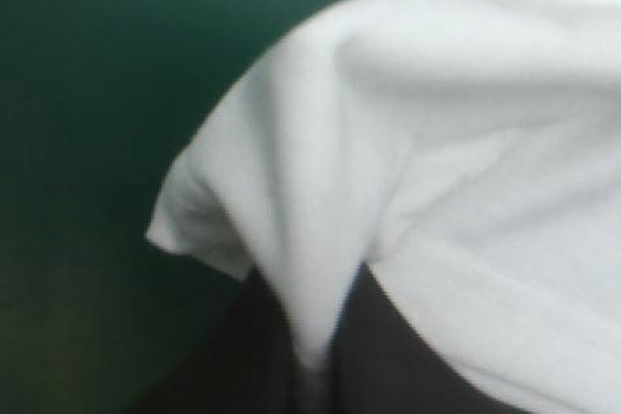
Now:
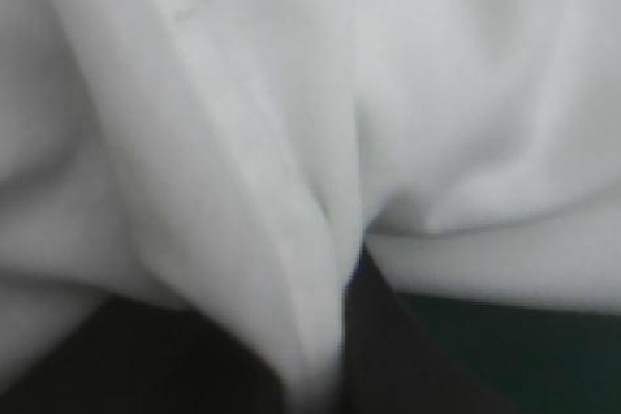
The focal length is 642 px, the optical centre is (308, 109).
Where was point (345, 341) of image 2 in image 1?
on the gripper
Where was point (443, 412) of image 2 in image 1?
on the gripper
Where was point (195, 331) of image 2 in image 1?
on the gripper
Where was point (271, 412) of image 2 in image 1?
on the gripper
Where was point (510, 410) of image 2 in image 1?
on the gripper
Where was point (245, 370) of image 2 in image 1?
on the gripper
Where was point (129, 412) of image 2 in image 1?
on the gripper
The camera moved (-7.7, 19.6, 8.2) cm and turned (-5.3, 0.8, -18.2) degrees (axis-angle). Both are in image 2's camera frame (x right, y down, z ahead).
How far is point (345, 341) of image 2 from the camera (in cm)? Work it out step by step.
In image 1: it moves with the camera, so can't triangulate
Depth by eye ≈ 8.2 cm
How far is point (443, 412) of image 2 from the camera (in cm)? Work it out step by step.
In image 1: it moves with the camera, so can't triangulate
Depth by eye ≈ 6.5 cm
